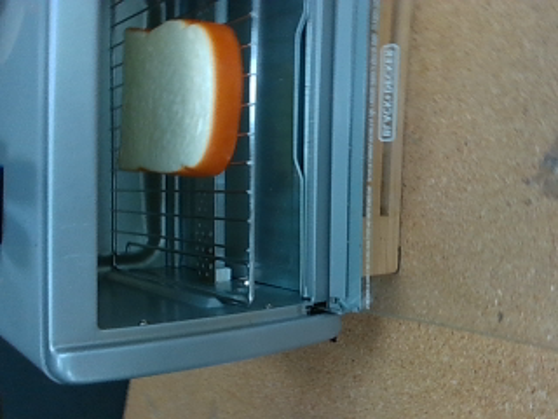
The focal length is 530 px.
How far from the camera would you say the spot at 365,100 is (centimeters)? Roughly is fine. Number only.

35

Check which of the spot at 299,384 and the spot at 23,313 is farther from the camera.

spot at 299,384

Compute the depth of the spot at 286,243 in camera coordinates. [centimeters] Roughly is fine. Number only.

38

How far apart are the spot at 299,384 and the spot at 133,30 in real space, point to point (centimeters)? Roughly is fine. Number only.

34

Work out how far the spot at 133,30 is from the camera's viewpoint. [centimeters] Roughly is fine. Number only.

40

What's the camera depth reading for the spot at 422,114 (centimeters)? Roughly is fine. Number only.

39

